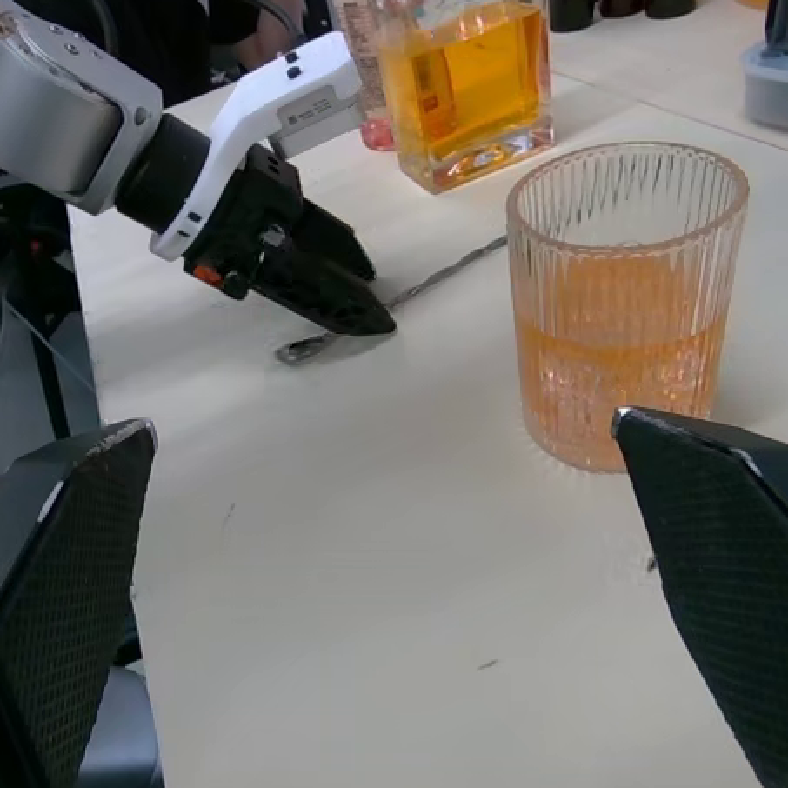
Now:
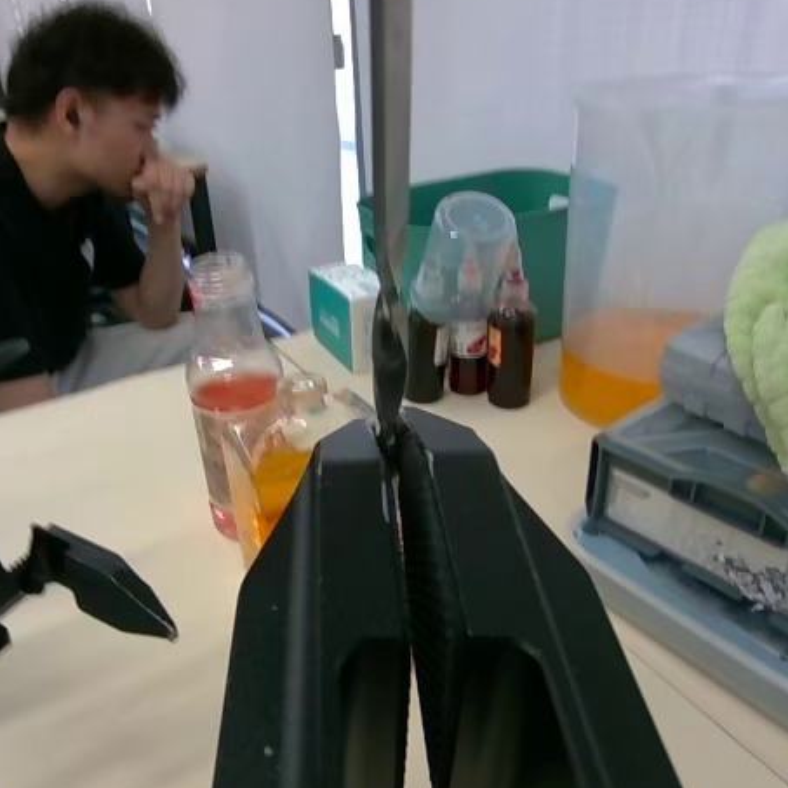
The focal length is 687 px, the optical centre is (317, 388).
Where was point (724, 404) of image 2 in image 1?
out of view
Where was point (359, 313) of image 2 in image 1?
out of view
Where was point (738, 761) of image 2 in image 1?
out of view
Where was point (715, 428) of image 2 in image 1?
out of view
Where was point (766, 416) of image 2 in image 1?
out of view
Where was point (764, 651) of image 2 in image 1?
out of view
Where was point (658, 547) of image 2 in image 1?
out of view
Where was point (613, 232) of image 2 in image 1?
out of view
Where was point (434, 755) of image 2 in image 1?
on the gripper
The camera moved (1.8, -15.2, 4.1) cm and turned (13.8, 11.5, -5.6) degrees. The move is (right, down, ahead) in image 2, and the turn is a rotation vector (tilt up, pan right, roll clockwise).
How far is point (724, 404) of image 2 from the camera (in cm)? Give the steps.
Same point in image 1: out of view, so can't triangulate
Depth by eye: about 38.4 cm
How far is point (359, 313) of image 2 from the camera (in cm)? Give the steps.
Same point in image 1: out of view, so can't triangulate
Depth by eye: about 66.3 cm
